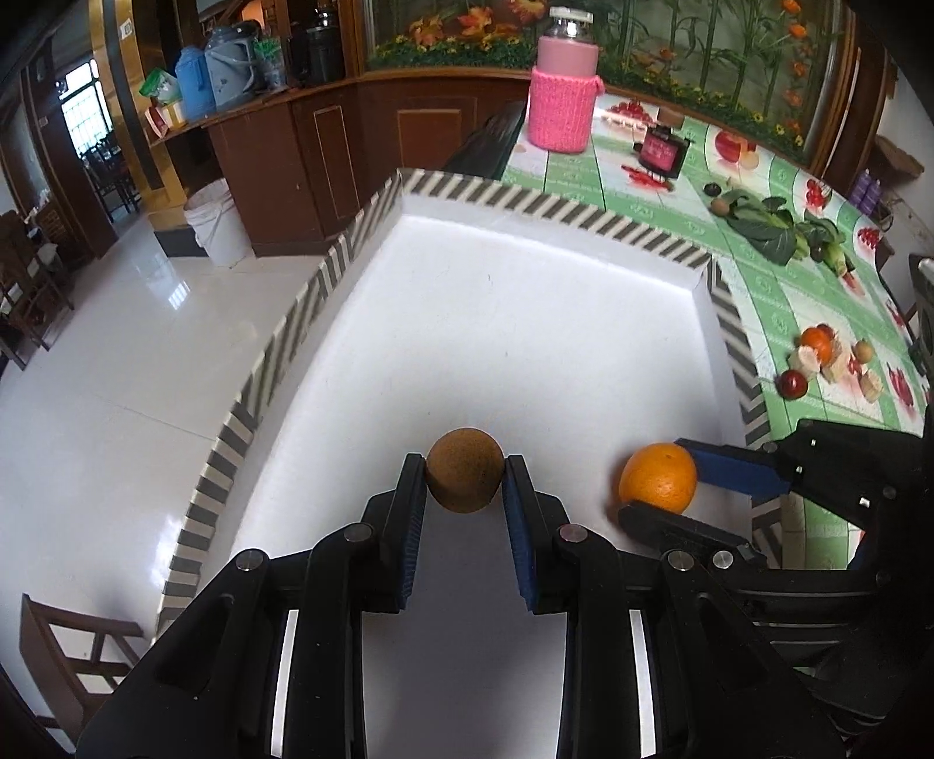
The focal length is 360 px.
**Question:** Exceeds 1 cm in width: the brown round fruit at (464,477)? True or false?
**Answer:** true

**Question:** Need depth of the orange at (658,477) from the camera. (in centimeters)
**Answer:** Around 11.9 cm.

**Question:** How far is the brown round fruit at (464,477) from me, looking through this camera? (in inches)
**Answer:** Close to 4.2 in.

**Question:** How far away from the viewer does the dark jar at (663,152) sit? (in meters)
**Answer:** It's about 0.321 m away.

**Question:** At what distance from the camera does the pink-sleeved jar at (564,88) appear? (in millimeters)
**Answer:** Estimated at 282 mm.

